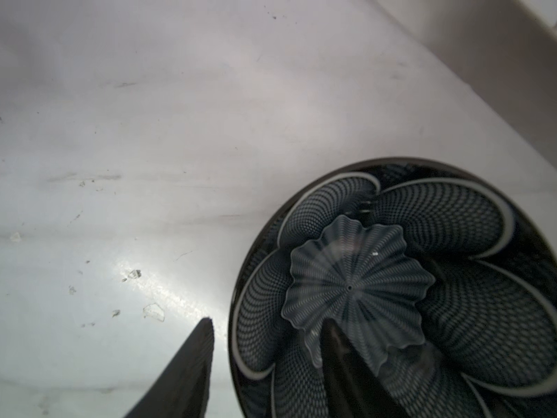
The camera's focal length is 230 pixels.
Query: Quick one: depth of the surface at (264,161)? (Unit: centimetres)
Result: 13.5 centimetres
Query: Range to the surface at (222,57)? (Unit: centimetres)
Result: 13.2 centimetres
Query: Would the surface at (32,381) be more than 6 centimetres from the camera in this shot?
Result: Yes
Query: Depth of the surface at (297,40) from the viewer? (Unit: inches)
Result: 5.2 inches
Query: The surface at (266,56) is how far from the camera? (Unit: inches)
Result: 5.2 inches
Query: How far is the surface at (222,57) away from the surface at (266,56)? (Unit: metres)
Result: 0.026 metres
